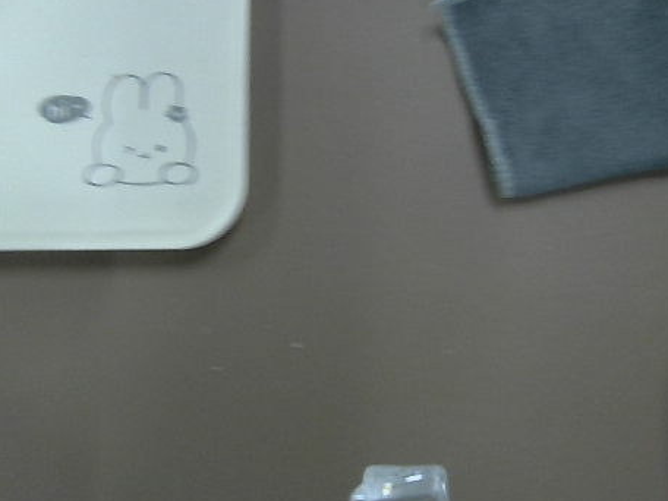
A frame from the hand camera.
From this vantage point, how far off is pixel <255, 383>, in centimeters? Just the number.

34.3

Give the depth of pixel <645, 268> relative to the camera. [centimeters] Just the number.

33.3

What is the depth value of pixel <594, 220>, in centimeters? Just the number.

33.9

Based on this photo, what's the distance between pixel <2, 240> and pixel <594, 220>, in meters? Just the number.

0.309

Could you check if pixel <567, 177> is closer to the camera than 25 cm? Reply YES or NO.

NO

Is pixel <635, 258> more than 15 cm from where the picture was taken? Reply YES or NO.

YES

